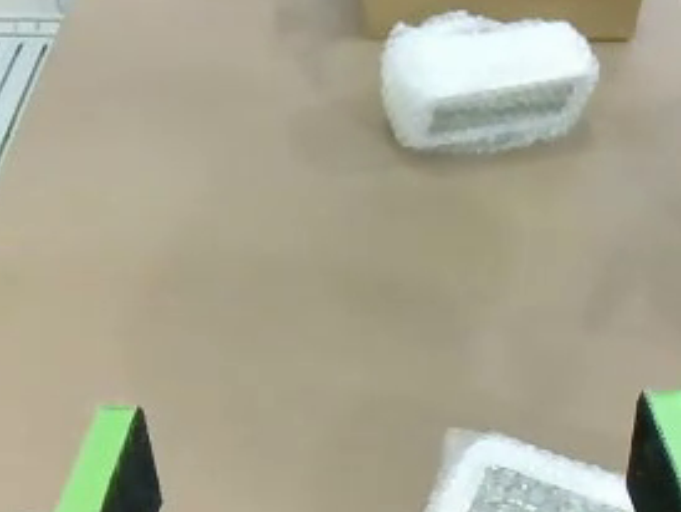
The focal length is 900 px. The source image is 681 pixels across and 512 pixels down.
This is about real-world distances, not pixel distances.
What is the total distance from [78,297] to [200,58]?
25.3 cm

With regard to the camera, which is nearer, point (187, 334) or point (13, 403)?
point (13, 403)

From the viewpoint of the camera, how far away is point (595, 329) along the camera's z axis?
559 mm

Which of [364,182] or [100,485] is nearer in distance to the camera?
[100,485]

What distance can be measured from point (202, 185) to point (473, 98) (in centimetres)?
19.9

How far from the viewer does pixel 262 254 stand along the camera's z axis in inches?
23.46

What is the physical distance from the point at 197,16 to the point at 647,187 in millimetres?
409

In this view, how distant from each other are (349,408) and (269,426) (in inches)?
1.86

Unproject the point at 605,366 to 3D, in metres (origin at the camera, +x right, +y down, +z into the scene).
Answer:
(0.162, 0.070, 0.541)

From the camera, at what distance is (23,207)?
0.616 metres

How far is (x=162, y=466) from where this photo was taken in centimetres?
49.3

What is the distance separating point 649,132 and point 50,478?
506 millimetres

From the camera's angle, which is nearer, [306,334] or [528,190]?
[306,334]

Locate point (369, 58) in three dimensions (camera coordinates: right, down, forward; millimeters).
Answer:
(23, -163, 736)

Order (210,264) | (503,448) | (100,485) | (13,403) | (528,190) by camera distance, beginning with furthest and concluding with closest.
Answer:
(528,190) → (210,264) → (13,403) → (503,448) → (100,485)

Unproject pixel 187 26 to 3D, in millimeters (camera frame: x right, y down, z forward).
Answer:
(-133, -197, 758)

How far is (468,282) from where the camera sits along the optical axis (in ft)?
1.919

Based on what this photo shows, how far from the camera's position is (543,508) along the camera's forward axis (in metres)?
0.420

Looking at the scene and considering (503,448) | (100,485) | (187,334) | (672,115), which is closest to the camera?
(100,485)

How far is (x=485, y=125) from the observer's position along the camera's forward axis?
24.89 inches

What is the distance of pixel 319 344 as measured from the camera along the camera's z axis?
550mm

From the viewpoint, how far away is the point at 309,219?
0.617 metres

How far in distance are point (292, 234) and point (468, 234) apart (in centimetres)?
11.9
